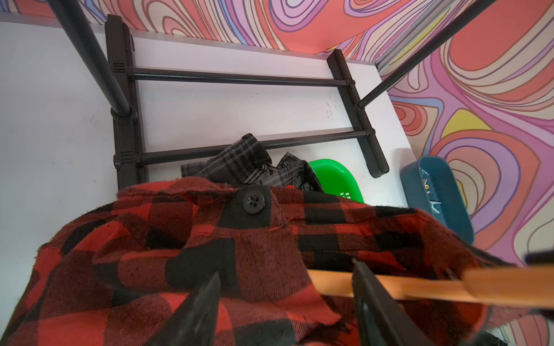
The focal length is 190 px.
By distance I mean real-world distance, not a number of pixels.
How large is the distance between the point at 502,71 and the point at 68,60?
3.158ft

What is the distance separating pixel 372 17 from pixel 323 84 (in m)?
0.254

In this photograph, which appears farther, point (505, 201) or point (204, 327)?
point (505, 201)

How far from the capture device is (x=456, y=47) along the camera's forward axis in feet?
1.876

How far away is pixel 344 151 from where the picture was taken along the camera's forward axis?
1.747 ft

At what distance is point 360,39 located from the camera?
2.087 ft

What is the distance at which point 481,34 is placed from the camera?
52.4 cm

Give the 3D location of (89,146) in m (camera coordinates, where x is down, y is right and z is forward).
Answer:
(-0.036, -0.305, 0.313)

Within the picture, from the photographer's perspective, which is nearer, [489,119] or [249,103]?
[249,103]

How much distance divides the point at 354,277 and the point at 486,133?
71.7 cm

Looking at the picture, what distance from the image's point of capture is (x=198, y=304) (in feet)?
0.238

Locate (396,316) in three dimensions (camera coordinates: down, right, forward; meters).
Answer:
(0.046, 0.040, 0.065)

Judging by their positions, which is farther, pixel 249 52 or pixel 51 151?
pixel 249 52

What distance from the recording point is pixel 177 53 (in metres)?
0.430

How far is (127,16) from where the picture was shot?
40.0 centimetres

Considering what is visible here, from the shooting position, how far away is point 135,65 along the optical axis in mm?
382

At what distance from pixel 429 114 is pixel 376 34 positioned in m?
0.305
